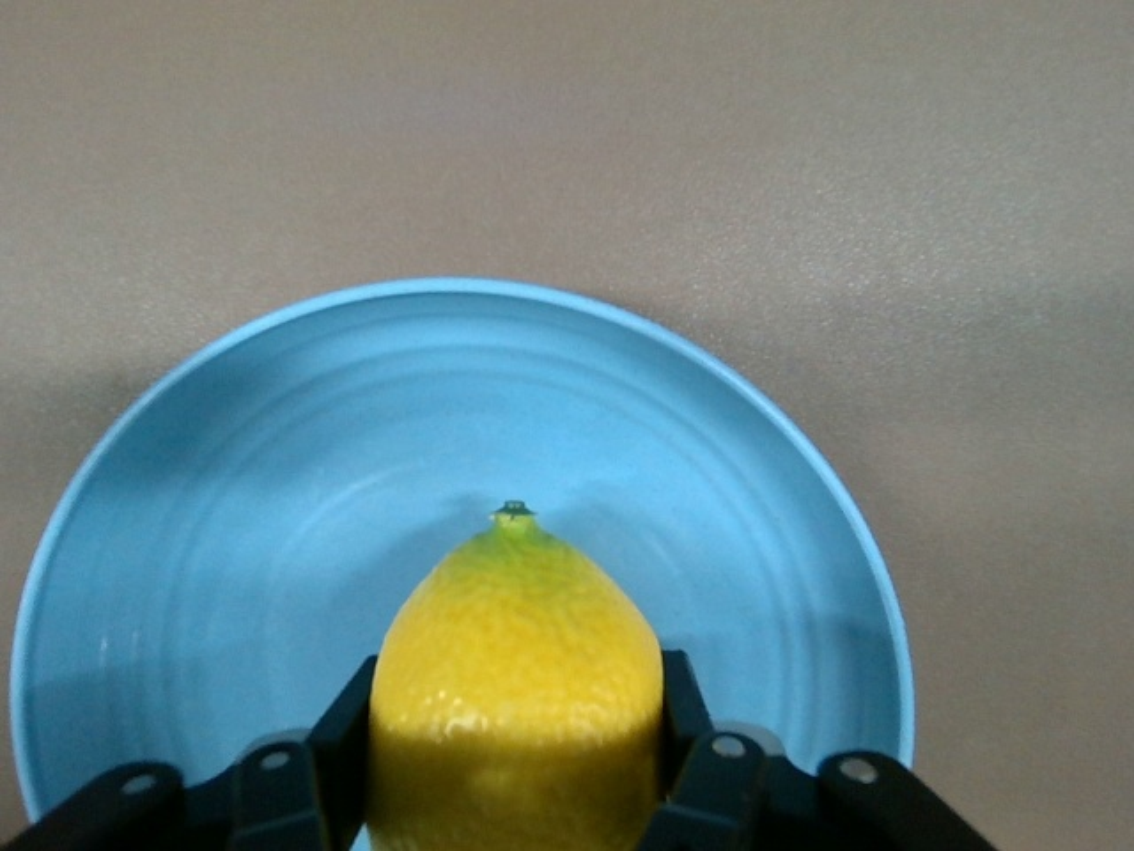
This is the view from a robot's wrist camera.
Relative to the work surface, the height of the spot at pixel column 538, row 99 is 0 cm.
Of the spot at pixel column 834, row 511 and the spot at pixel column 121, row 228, the spot at pixel column 834, row 511 is higher.
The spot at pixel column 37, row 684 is 2 cm above the work surface.
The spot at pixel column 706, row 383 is 2 cm above the work surface.
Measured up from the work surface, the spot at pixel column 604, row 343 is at 2 cm.
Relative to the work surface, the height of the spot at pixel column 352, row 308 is 2 cm.
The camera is 17 cm above the work surface.
